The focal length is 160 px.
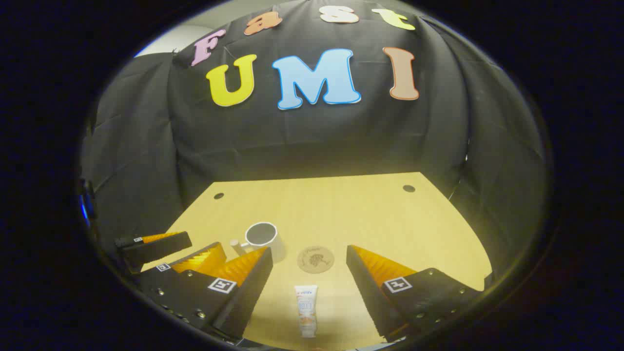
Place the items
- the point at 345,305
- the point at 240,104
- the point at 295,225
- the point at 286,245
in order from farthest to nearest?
the point at 240,104
the point at 295,225
the point at 286,245
the point at 345,305

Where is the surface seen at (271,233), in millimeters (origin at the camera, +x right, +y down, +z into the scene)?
(-81, 108, 339)

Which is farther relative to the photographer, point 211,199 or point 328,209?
point 211,199

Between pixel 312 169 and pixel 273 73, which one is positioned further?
pixel 312 169

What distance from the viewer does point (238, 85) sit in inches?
20.77

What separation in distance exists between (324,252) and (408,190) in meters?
0.440

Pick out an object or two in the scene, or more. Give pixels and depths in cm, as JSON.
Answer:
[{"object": "coaster", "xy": [316, 259], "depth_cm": 33.2}, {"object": "desktop", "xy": [365, 209], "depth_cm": 48.1}]

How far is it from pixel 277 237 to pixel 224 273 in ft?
0.716

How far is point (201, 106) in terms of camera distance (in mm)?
612

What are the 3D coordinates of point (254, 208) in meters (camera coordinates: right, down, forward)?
(-0.187, 0.071, 0.535)

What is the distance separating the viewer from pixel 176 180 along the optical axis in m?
0.766

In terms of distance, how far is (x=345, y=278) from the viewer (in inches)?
11.08

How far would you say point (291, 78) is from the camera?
502 millimetres

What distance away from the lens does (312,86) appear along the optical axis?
516 millimetres

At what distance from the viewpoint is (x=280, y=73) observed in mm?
490

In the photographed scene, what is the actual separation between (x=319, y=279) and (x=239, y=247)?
178mm

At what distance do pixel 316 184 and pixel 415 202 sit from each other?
400 mm

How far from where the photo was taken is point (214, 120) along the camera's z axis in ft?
2.200
